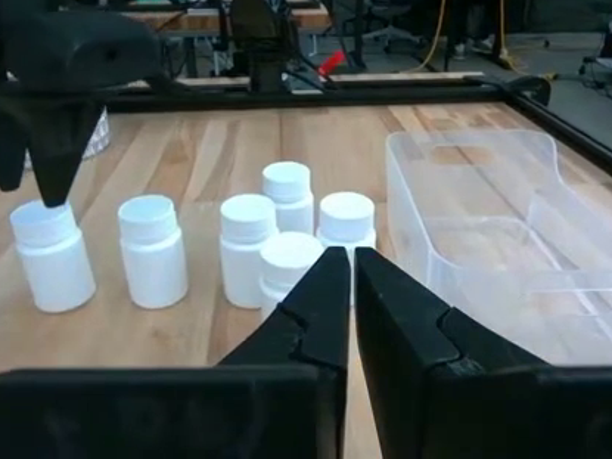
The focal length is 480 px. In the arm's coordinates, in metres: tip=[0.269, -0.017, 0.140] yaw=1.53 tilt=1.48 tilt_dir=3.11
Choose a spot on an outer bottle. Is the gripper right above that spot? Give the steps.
Outer bottle: pixel (151, 235)
Going straight down, the gripper lands: below the image
Error right in the image ≈ -0.119 m
Error up in the image ≈ 0.172 m
Image right, in the arm's axes = (cos(yaw), sin(yaw)) = (cos(1.53), sin(1.53)) = (0.041, 0.999)
Image up, in the arm's axes = (-sin(yaw), cos(yaw)) = (-0.999, 0.041)
Move = error right × image right + error up × image up = -0.119 × (0.041, 0.999) + 0.172 × (-0.999, 0.041) = (-0.177, -0.112) m
Target = tip + move = (0.269, -0.017) + (-0.177, -0.112) = (0.092, -0.129) m
Length of the move = √((-0.177)² + (-0.112)²) = 0.209 m
Lined up (within 0.02 m)? 0.209 ≥ 0.02, so no
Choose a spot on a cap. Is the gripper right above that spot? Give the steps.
Cap: pixel (249, 222)
Going straight down, the gripper lands: below the image
Error right in the image ≈ -0.055 m
Error up in the image ≈ 0.173 m
Image right, in the arm's axes = (cos(yaw), sin(yaw)) = (cos(1.53), sin(1.53)) = (0.041, 0.999)
Image up, in the arm's axes = (-sin(yaw), cos(yaw)) = (-0.999, 0.041)
Move = error right × image right + error up × image up = -0.055 × (0.041, 0.999) + 0.173 × (-0.999, 0.041) = (-0.175, -0.048) m
Target = tip + move = (0.269, -0.017) + (-0.175, -0.048) = (0.094, -0.065) m
Length of the move = √((-0.175)² + (-0.048)²) = 0.181 m
Lined up (within 0.02 m)? 0.181 ≥ 0.02, so no
